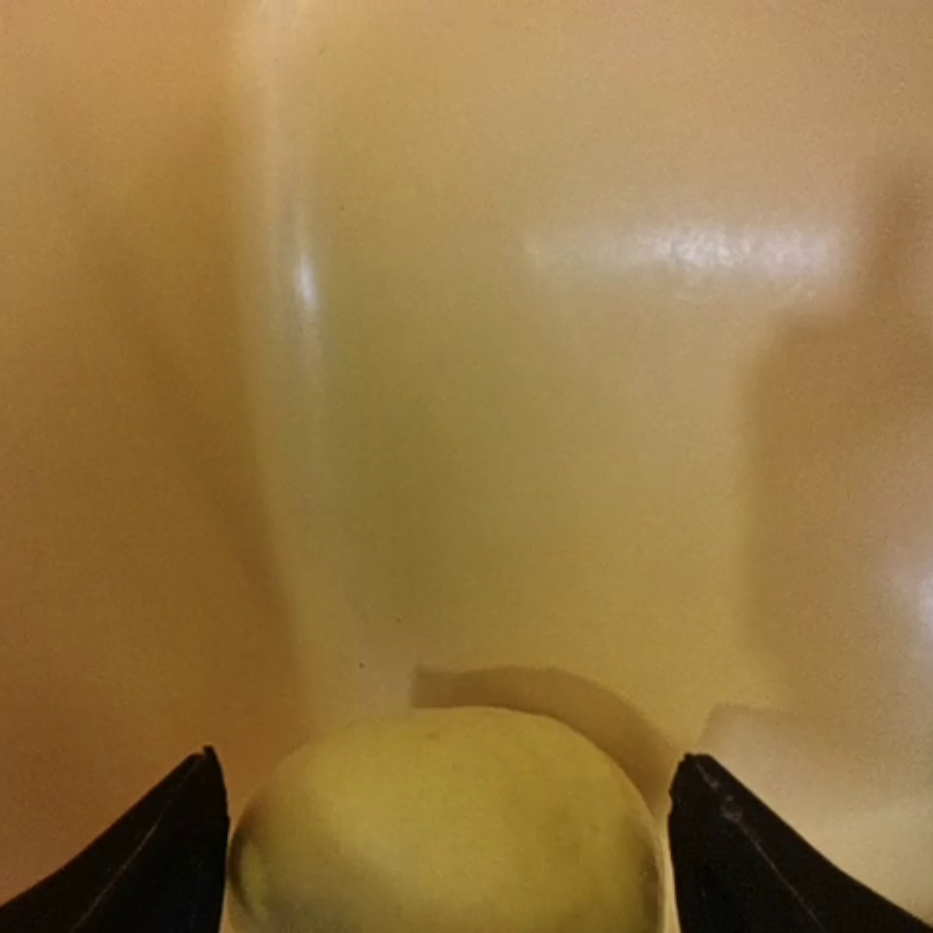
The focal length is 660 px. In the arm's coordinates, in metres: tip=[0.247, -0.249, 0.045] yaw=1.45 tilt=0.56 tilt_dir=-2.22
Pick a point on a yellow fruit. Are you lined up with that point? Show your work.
Yellow fruit: pixel (434, 821)
Where the gripper would land: (449, 793)
Offset right in the image ≈ 0.004 m
Offset up in the image ≈ 0.005 m (as if seen from straight overhead; perspective puts the point's pixel below the landing spot)
Image right, in the arm's axes = (cos(yaw), sin(yaw)) = (cos(1.45), sin(1.45)) = (0.121, 0.993)
Image up, in the arm's axes = (-sin(yaw), cos(yaw)) = (-0.993, 0.121)
Move = offset right × image right + offset up × image up = 0.004 × (0.121, 0.993) + 0.005 × (-0.993, 0.121) = (-0.004, 0.005) m
Target = tip + move = (0.247, -0.249) + (-0.004, 0.005) = (0.243, -0.244) m
Distance to move = √((-0.004)² + 0.005²) = 0.006 m
Lined up (within 0.02 m)? 0.006 < 0.02, so yes
